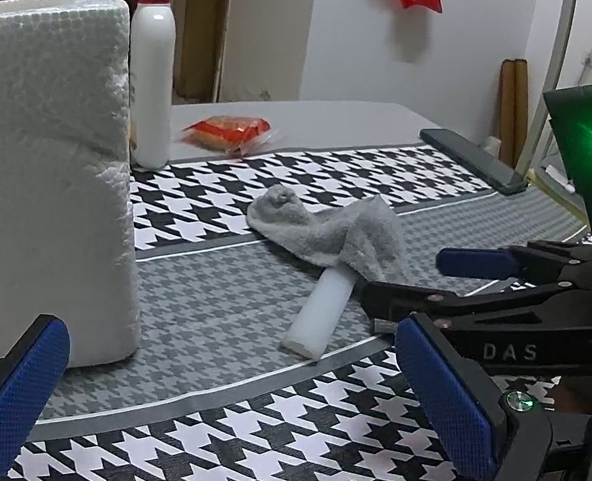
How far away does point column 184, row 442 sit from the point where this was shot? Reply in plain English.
Around 0.16 m.
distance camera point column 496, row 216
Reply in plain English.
Close to 0.39 m.
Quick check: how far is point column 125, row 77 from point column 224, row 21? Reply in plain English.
2.14 m
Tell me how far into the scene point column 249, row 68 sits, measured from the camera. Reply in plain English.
Point column 249, row 68 sits about 1.73 m away.
